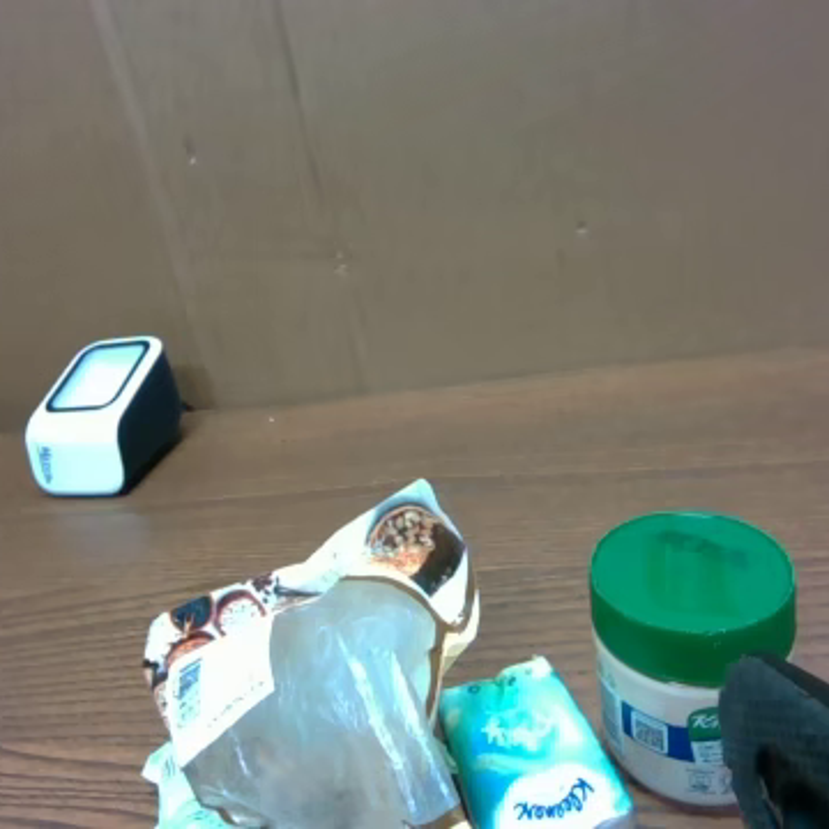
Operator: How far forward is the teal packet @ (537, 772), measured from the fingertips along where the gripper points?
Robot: The teal packet @ (537, 772): 11.0 cm.
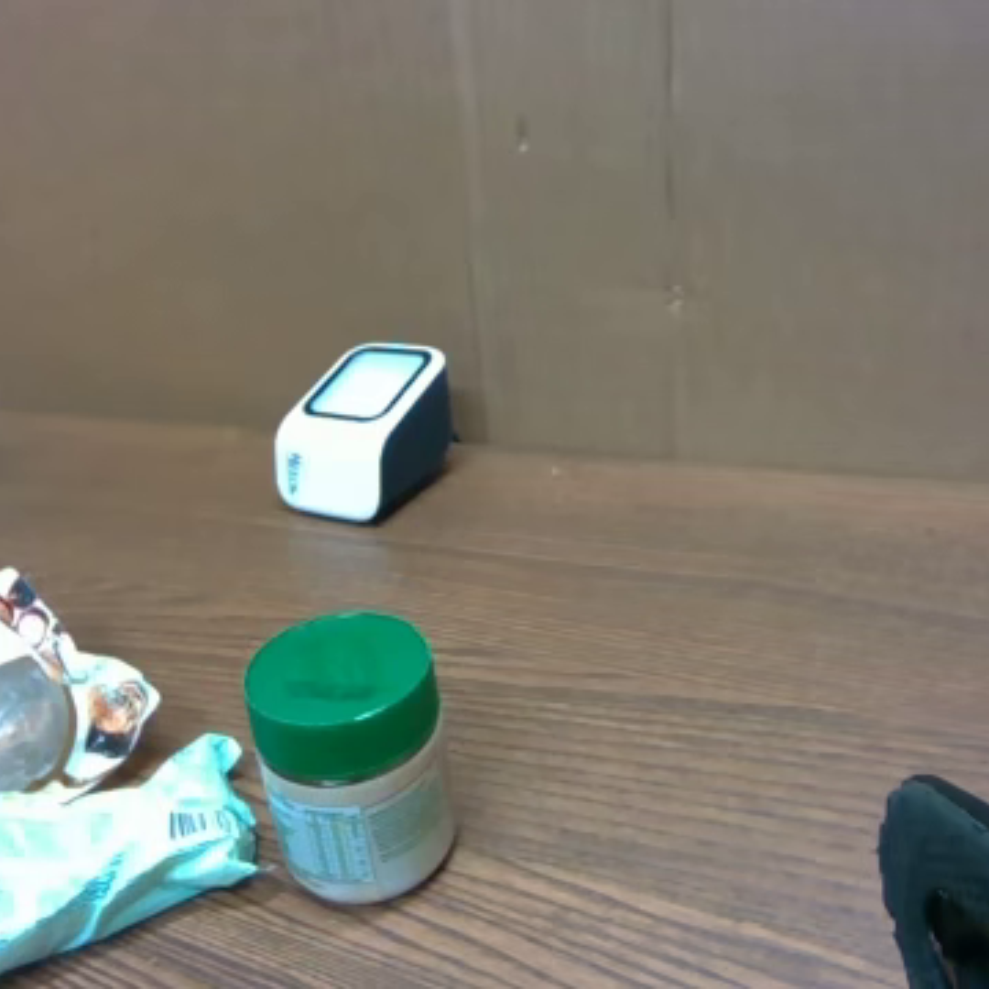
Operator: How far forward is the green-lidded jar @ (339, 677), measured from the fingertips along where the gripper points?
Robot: The green-lidded jar @ (339, 677): 17.8 cm.
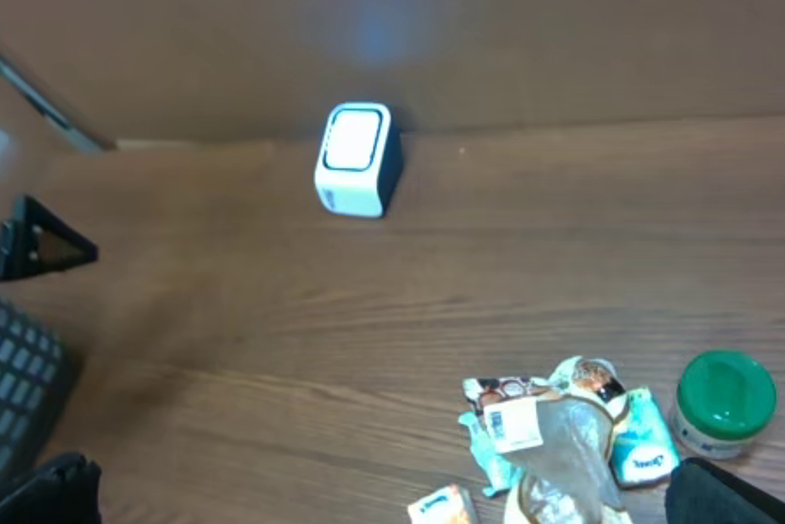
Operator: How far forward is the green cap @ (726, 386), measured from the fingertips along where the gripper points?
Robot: The green cap @ (726, 386): 28.8 cm.
